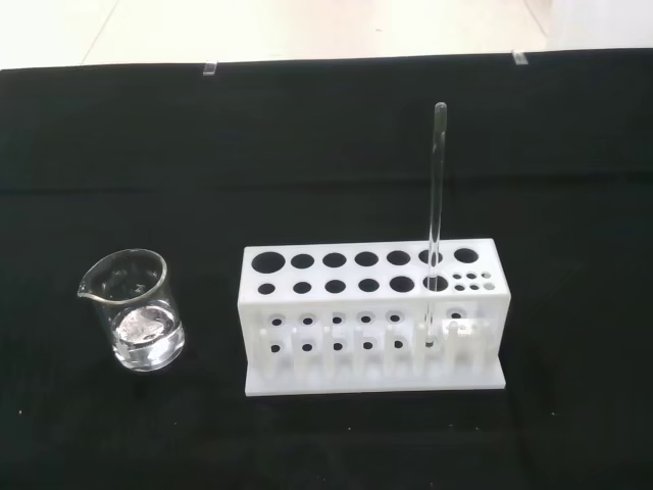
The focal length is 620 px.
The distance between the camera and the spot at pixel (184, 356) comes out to 592 millimetres.
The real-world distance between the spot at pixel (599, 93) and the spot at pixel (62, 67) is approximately 847 millimetres.
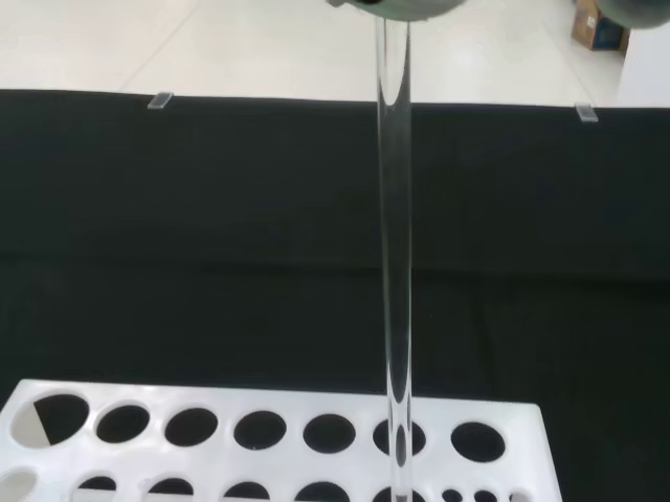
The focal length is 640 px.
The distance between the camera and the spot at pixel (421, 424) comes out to 264 millimetres.
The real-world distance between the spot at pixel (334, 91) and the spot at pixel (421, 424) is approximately 2495 millimetres.
